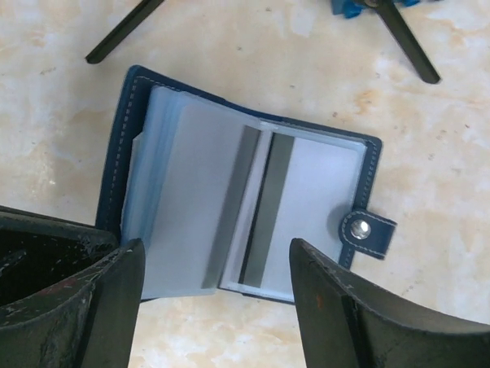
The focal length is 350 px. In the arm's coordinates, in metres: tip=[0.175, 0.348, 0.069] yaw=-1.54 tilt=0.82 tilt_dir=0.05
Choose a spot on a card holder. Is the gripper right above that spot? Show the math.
Card holder: pixel (212, 182)
Where the gripper would land: (218, 239)
Error right in the picture ≈ -0.002 m
Error up in the picture ≈ 0.026 m
Picture right, in the arm's axes = (cos(yaw), sin(yaw)) = (cos(-1.54), sin(-1.54)) = (0.031, -1.000)
Picture up, in the arm's axes = (-sin(yaw), cos(yaw)) = (1.000, 0.031)
Move = error right × picture right + error up × picture up = -0.002 × (0.031, -1.000) + 0.026 × (1.000, 0.031) = (0.026, 0.003) m
Goal = tip + move = (0.175, 0.348) + (0.026, 0.003) = (0.201, 0.351) m
Length of the move = √(0.026² + 0.003²) = 0.026 m
Lined up (within 0.02 m)? 0.026 ≥ 0.02, so no
